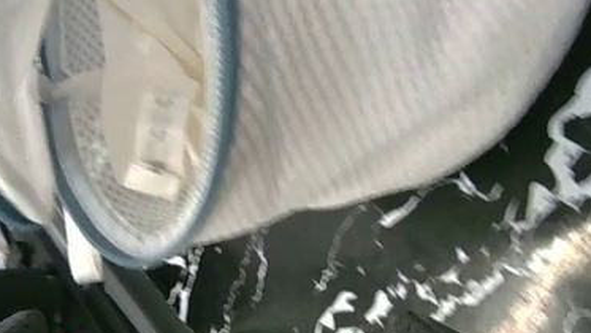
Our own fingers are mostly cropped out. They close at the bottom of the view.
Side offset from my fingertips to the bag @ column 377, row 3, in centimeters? Probably 4 cm to the right.
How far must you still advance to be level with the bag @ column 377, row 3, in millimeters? About 57 mm, forward only.
